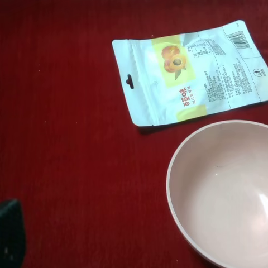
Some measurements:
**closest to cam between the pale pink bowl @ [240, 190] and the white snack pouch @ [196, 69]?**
pale pink bowl

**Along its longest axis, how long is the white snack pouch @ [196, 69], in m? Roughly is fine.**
0.20

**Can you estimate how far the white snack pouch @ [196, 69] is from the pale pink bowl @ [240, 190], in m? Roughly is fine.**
0.17

